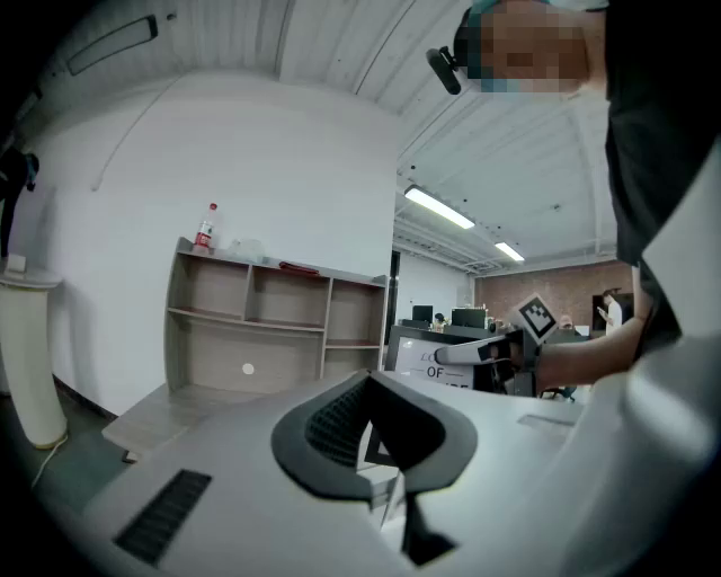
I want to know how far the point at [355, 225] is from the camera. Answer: That's 35.0 in.
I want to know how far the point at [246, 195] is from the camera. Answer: That's 26.5 in.
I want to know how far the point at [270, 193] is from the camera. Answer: That's 28.4 in.
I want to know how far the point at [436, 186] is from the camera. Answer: That's 81.1 in.
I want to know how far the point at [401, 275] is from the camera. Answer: That's 152.5 in.
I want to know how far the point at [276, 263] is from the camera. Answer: That's 27.9 in.
